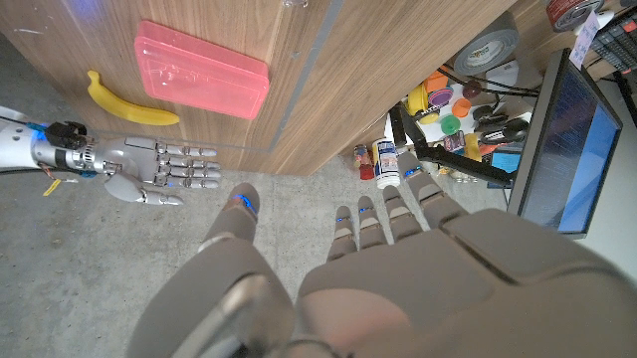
What's the pink tray located at x=197, y=75's width? Round it. Tell me briefly.
To fit around the pink tray located at x=197, y=75, the fingers should spread 12cm.
How far is the pink tray located at x=197, y=75 from where the picture was taken? Round it. Tell me briefly.
The estimated depth of the pink tray located at x=197, y=75 from the camera is 37cm.
